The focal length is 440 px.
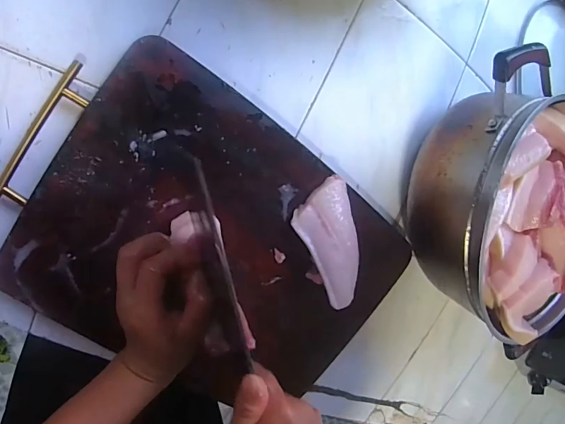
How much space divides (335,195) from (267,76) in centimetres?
12.3

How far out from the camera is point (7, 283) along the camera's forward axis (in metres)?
0.319

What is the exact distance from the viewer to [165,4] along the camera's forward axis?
13.02 inches

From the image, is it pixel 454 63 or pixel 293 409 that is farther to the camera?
pixel 454 63

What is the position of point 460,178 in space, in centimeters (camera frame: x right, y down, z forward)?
(16.0, -3.1, 36.5)

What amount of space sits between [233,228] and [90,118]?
154 millimetres

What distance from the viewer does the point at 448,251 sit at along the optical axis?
1.278ft

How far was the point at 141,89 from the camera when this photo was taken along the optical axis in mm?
321

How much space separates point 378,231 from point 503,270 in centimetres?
14.4

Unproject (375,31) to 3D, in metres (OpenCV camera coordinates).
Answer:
(0.100, -0.182, 0.411)

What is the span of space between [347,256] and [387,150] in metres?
0.127

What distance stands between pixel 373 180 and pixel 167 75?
0.231 metres

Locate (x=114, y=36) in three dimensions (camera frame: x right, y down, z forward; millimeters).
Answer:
(-134, -150, 324)

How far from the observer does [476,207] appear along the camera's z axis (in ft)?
1.132

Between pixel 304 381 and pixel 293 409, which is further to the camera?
pixel 304 381

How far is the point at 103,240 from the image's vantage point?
0.340m

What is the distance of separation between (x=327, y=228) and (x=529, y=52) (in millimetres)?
258

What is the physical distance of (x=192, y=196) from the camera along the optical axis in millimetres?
358

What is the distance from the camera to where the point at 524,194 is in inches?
14.21

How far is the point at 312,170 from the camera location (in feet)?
1.292
